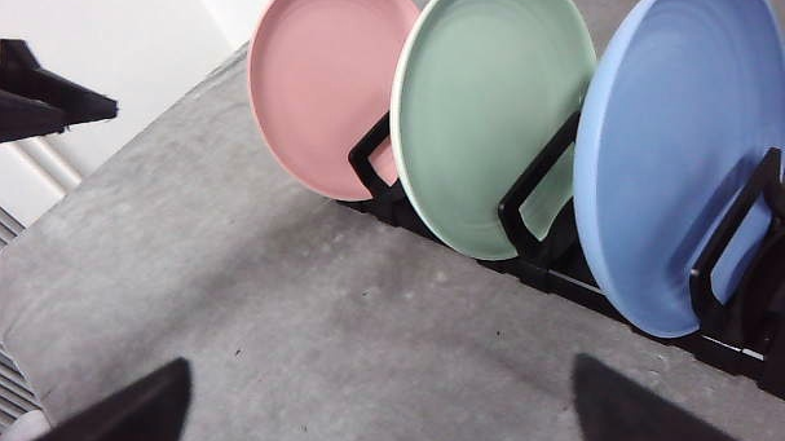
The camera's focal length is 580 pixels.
The blue plate at (683, 114) is the target. How far do I shift sideways and vertically to align? A rough figure will do.
Right 17 cm / up 1 cm
Would the gripper still be short of the green plate at (495, 65) after advancing 19 cm in the direction it points? Return a boolean.
True
If the end effector should aim straight at the green plate at (495, 65), what in-plane move is needed? A rough figure will do.
Right 8 cm / up 3 cm
